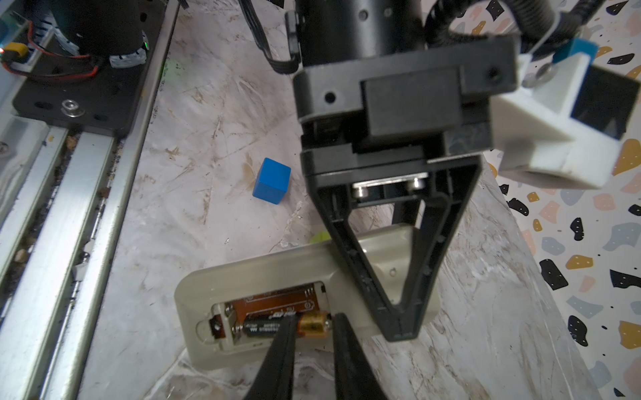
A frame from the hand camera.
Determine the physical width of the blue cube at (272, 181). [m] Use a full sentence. From the image, the width of the blue cube at (272, 181) is estimated at 0.032 metres.
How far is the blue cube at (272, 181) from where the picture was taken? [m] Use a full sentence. The depth of the blue cube at (272, 181) is 0.226 metres.
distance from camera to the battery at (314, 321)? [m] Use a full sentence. The depth of the battery at (314, 321) is 0.104 metres.
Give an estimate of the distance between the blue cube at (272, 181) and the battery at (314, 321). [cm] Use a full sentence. In the real scene, the blue cube at (272, 181) and the battery at (314, 321) are separated by 14.6 centimetres, point to point.
